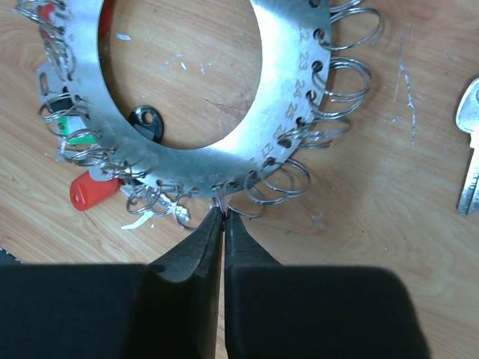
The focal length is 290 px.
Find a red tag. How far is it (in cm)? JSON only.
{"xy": [88, 192], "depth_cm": 18.5}
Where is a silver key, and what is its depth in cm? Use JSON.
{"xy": [468, 111], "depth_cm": 10.5}
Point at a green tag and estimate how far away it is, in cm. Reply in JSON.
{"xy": [69, 123], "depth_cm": 17.4}
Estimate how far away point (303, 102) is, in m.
0.12
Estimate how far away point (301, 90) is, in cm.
12.2
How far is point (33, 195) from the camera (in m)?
0.22
